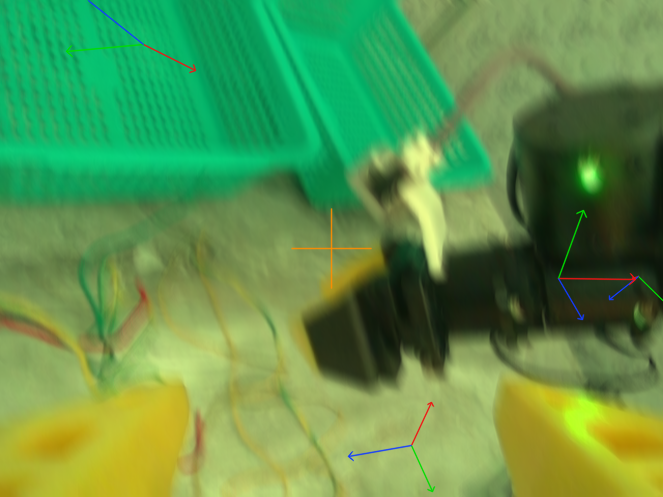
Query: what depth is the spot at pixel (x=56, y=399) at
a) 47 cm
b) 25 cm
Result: b)
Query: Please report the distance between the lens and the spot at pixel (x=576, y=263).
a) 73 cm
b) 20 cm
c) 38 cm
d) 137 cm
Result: b)
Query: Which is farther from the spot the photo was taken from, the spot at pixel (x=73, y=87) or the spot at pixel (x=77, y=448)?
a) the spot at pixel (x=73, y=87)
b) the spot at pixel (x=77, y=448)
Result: a)
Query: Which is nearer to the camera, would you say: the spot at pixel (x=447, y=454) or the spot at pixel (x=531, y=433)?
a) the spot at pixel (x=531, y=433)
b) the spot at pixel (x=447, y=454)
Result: a)
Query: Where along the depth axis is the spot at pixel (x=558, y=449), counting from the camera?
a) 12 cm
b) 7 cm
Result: b)
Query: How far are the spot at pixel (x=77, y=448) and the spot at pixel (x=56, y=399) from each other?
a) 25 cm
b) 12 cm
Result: a)
